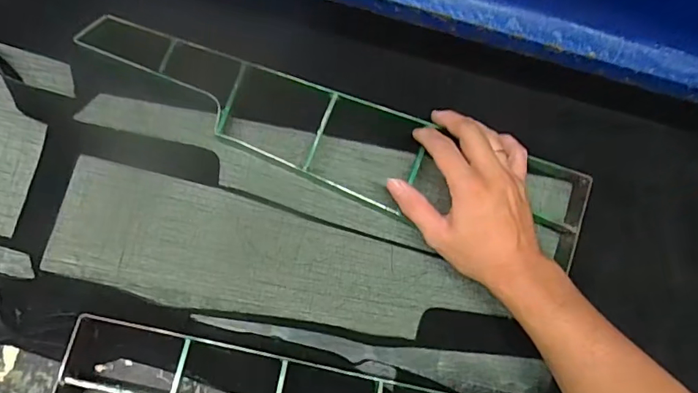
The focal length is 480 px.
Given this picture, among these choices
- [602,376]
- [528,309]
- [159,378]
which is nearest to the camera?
[602,376]

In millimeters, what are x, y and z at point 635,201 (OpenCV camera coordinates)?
(298, 5, 497)

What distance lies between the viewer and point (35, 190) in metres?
0.44

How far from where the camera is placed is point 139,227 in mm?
444

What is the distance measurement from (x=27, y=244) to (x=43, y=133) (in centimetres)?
10.3

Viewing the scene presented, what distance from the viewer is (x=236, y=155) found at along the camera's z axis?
1.523ft

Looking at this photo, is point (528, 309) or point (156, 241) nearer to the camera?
point (528, 309)

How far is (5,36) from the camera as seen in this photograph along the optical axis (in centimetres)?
49.1

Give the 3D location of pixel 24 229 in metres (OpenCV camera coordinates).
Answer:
(-0.289, 0.030, 0.431)

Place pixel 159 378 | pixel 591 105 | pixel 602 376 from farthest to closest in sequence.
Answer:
pixel 591 105
pixel 159 378
pixel 602 376

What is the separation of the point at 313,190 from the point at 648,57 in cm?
31.8

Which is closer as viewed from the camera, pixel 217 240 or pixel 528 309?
pixel 528 309

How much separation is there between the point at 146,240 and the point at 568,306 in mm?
369

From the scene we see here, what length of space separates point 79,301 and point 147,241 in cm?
7.8

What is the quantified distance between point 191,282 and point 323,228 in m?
0.13

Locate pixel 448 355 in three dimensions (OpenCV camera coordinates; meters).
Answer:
(0.094, 0.150, 0.454)

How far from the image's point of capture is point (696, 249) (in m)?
0.50

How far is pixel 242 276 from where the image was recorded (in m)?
0.45

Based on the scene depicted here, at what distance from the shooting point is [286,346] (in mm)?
440

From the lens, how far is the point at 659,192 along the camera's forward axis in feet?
1.64

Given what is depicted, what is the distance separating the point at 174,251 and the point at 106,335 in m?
0.10

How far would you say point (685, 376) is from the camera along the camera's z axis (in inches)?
18.48

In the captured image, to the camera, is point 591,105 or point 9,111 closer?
point 9,111
